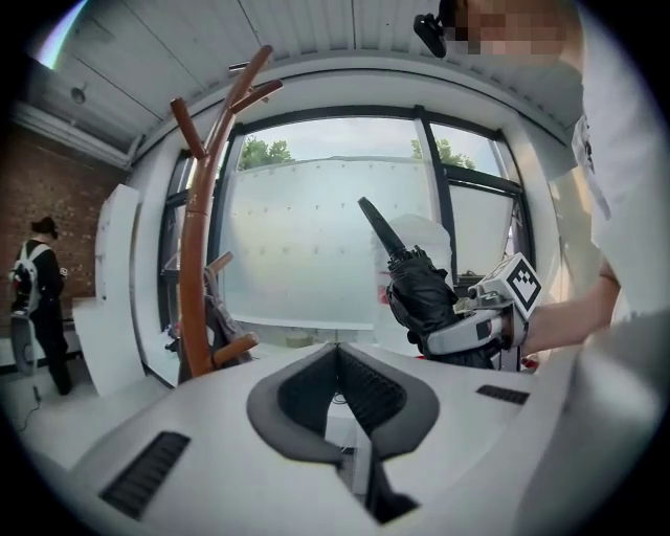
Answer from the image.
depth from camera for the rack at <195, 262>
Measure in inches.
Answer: 6.0 in
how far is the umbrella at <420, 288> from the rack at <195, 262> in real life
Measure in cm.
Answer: 28.3 cm
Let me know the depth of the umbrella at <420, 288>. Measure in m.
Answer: 0.189 m
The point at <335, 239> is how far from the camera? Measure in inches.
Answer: 41.0 in
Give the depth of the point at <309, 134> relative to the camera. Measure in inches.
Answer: 43.3 in
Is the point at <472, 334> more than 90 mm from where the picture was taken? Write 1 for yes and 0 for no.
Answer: 1
